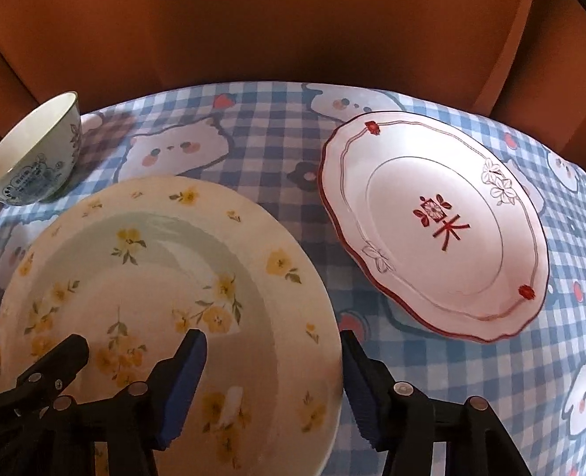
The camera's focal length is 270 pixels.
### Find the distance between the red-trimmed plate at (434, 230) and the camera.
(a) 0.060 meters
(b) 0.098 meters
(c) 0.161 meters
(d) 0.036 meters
c

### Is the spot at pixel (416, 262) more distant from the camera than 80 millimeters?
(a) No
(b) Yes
b

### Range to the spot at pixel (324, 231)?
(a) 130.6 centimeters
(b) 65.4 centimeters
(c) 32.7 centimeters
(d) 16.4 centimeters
d

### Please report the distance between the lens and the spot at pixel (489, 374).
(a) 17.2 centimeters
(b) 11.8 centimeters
b

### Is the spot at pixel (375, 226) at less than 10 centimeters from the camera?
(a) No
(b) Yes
a

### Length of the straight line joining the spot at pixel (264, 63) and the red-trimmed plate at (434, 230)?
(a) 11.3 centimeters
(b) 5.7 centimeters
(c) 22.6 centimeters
c

